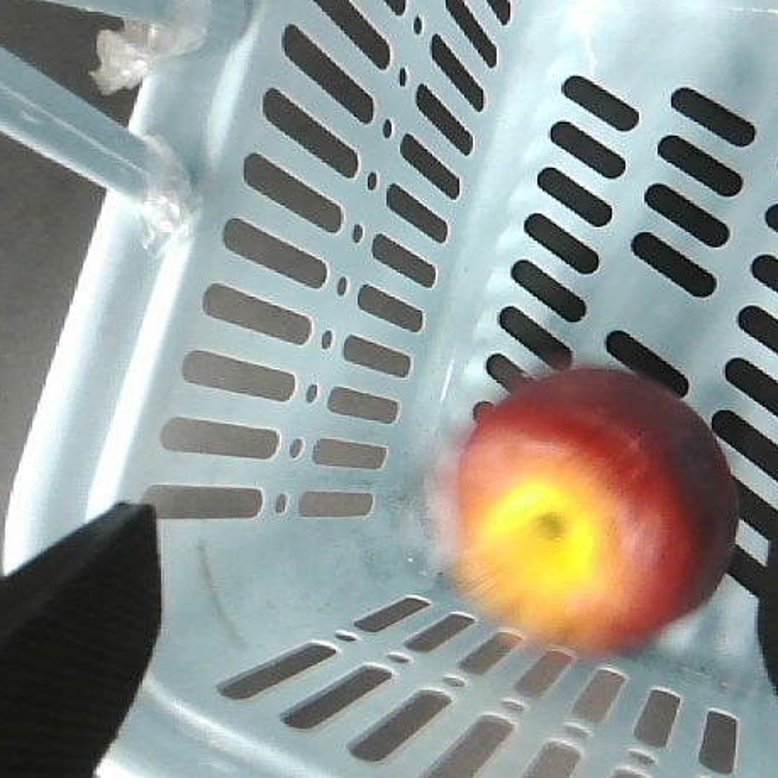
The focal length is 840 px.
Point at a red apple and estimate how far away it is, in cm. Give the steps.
Location: (592, 526)
Endpoints: (453, 474), (732, 541)
Apparent size = √((732 - 453)² + (541 - 474)²) = 287 px
Actual size ≈ 8.1 cm
Depth = focal length × actual size / apparent size = 840 × 8.1 / 287 = 23.7 cm
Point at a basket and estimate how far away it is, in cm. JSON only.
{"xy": [727, 190], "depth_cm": 29.8}
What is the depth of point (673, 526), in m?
0.216
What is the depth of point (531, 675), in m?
0.234
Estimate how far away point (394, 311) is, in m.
0.278
